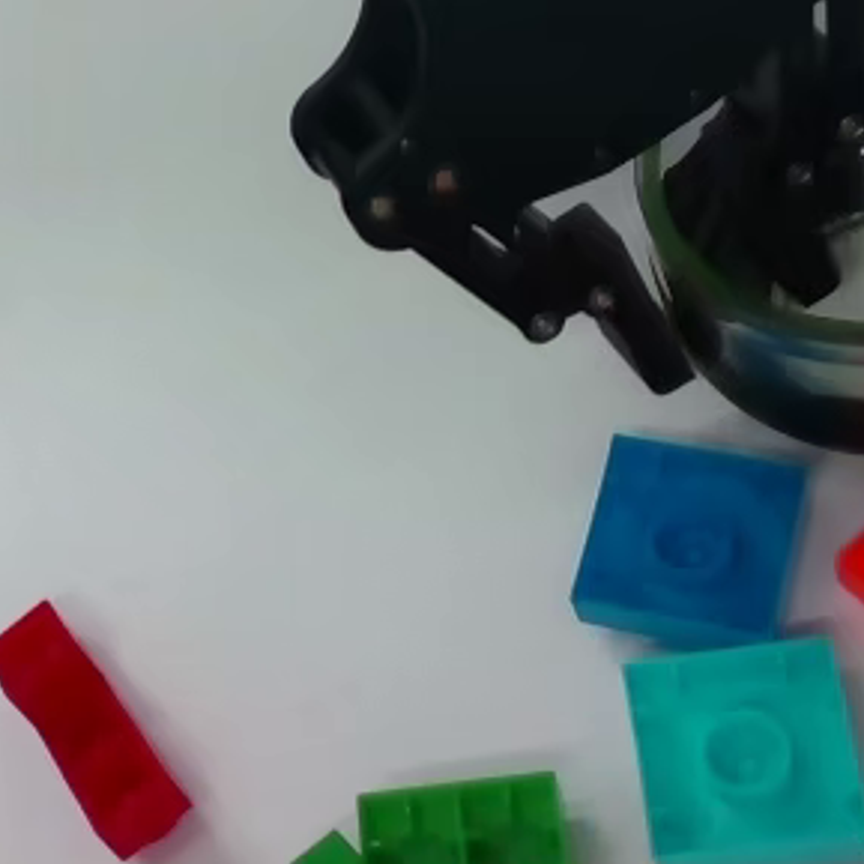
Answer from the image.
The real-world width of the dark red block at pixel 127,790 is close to 0.014m.
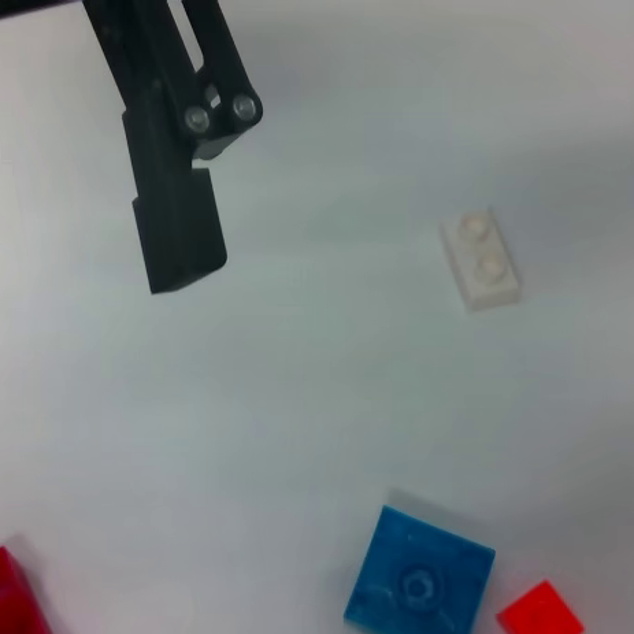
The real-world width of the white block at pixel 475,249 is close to 0.018m.
